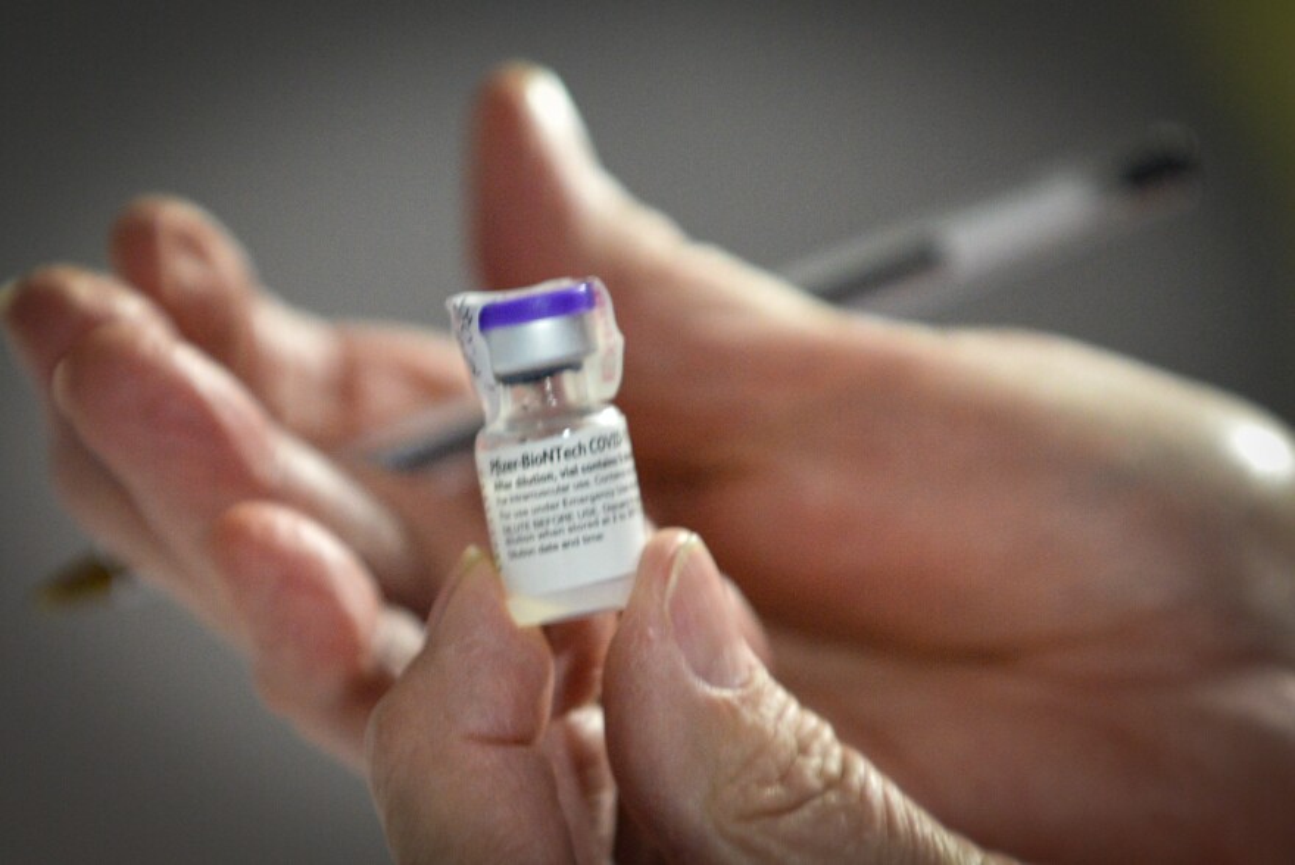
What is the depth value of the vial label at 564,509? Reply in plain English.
I'd say 8.3 inches.
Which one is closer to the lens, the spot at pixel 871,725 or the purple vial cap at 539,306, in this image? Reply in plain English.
It looks like the purple vial cap at 539,306 is nearer.
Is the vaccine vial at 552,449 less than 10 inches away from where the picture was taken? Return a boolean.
True
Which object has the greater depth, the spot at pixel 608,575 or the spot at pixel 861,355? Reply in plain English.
It's the spot at pixel 861,355.
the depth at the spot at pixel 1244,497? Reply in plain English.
The camera is 11.9 inches from the spot at pixel 1244,497.
